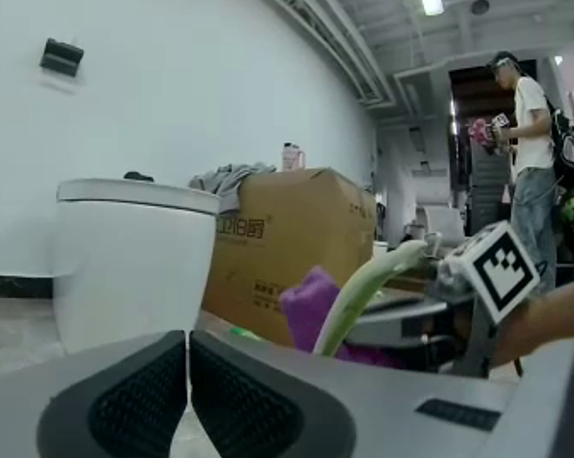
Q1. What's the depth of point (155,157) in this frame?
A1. around 44.2 in

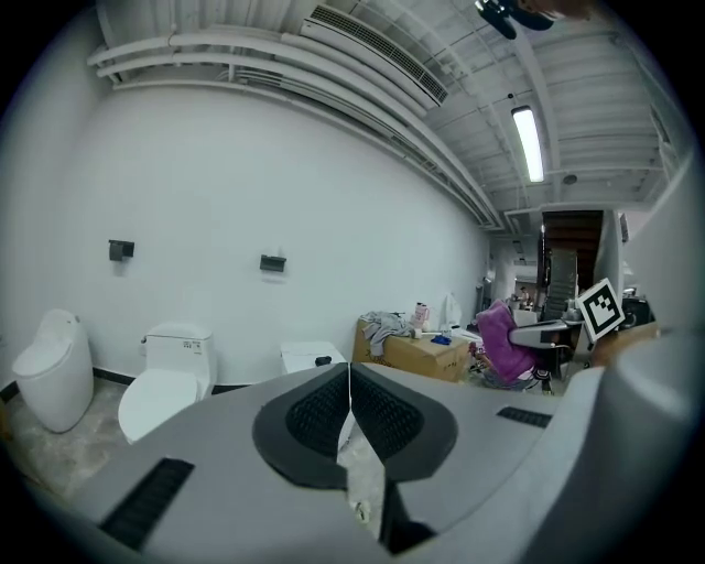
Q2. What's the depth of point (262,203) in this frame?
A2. around 40.2 in

